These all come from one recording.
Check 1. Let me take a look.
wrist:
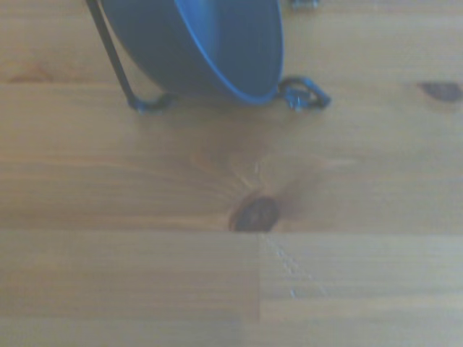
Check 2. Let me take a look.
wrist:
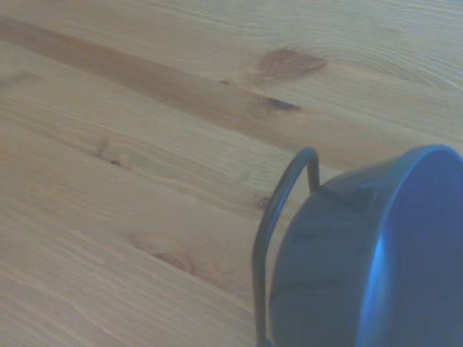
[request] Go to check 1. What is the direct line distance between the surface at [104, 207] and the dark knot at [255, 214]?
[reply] 89mm
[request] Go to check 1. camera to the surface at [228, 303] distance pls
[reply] 247mm
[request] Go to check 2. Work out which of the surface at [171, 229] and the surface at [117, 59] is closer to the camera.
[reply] The surface at [171, 229]
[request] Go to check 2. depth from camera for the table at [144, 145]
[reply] 321mm
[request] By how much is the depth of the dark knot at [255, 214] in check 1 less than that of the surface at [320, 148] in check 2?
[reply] 39mm
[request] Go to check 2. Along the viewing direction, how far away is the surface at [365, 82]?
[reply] 321mm
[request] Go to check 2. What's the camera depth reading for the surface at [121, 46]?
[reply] 374mm
